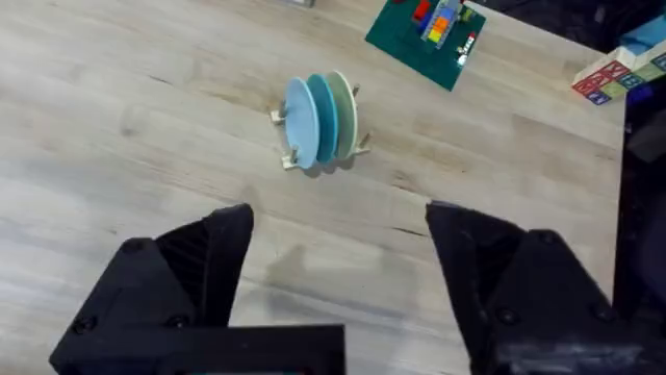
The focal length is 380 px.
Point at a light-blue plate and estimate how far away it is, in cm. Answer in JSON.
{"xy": [302, 121], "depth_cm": 46.2}
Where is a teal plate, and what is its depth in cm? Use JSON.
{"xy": [325, 115], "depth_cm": 45.1}
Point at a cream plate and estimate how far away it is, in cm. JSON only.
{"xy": [346, 109], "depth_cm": 45.3}
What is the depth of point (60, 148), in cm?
48.1
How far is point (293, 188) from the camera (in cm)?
52.8
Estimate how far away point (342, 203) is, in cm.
53.7
